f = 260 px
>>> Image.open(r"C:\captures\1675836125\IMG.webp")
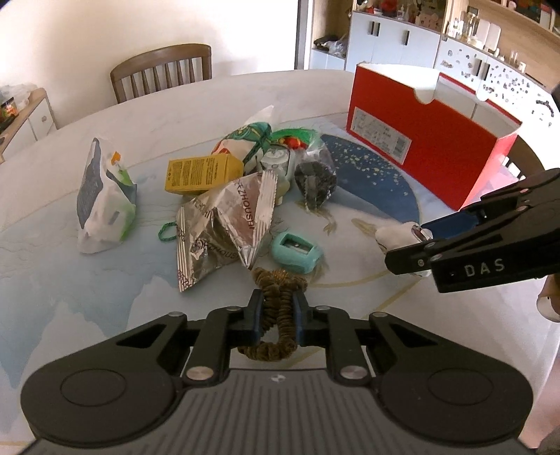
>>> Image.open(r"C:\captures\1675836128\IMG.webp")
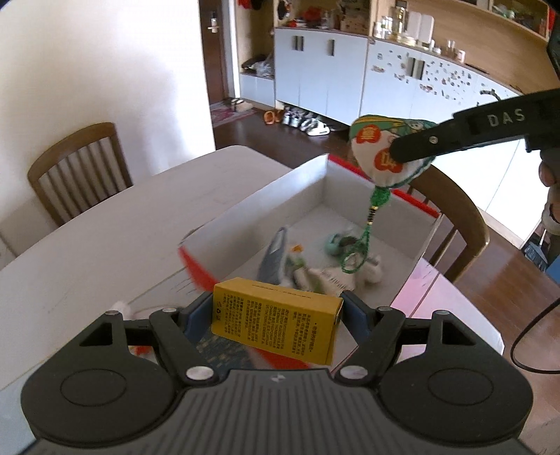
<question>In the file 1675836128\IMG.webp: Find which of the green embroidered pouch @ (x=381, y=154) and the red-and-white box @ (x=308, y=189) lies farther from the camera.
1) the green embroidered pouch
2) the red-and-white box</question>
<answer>2)</answer>
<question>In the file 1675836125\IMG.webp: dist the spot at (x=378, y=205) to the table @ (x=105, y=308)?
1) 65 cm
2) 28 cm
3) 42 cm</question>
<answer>2)</answer>
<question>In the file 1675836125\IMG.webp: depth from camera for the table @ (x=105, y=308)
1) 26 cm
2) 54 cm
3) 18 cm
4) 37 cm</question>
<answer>3)</answer>
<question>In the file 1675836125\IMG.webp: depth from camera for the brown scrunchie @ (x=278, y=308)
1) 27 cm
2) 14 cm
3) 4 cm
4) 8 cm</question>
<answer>2)</answer>
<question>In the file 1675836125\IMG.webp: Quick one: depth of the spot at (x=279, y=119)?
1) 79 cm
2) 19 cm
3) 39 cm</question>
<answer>3)</answer>
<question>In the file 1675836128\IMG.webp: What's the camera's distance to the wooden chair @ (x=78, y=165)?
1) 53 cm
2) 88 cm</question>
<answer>2)</answer>
